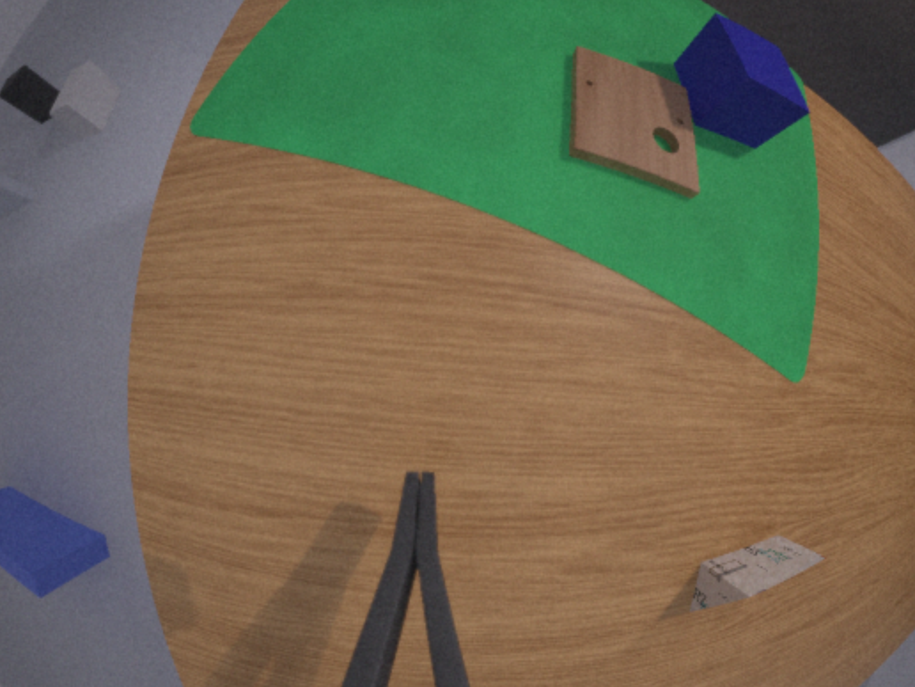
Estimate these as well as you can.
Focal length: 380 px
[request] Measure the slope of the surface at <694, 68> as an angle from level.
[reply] 90°
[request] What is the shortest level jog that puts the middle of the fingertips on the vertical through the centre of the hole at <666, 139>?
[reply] 8 inches
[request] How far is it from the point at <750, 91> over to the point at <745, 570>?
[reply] 10 inches
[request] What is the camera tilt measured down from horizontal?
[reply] 85°
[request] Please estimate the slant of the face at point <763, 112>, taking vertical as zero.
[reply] 0°
